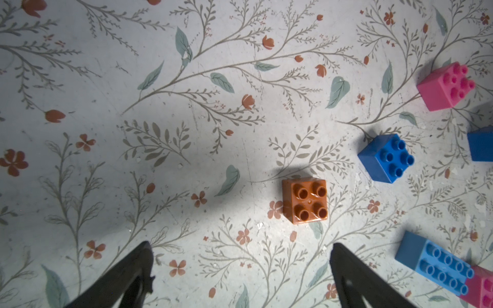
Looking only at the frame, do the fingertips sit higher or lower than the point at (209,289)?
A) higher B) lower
A) higher
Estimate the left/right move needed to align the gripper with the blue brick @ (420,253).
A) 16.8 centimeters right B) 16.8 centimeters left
A) 16.8 centimeters right
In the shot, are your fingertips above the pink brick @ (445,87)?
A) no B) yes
A) no
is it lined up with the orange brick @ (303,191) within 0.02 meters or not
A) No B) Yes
A) No
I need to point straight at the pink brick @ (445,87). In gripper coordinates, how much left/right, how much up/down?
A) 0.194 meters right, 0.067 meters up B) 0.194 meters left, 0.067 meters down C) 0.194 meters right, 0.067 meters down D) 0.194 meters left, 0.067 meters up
A) 0.194 meters right, 0.067 meters up
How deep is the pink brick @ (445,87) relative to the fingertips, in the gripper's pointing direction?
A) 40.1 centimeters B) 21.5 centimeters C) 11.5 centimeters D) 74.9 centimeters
C) 11.5 centimeters
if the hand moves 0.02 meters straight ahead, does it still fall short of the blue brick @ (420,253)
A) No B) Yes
B) Yes
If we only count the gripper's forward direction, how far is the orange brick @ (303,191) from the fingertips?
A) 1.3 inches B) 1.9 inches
B) 1.9 inches
